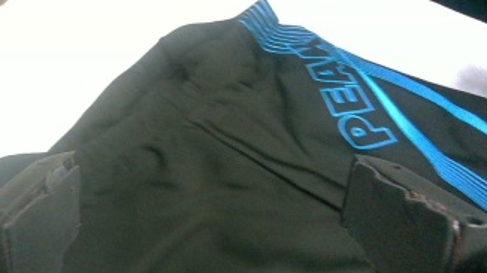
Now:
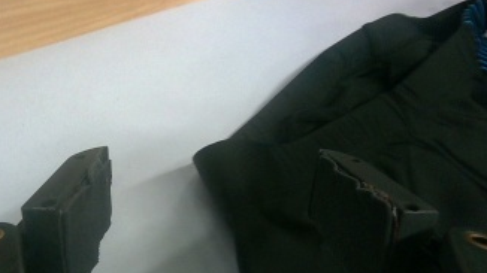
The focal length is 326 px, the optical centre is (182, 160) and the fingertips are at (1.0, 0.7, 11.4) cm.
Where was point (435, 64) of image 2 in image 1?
[217, 57]
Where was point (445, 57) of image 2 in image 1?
[226, 50]
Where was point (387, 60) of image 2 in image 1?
[180, 62]
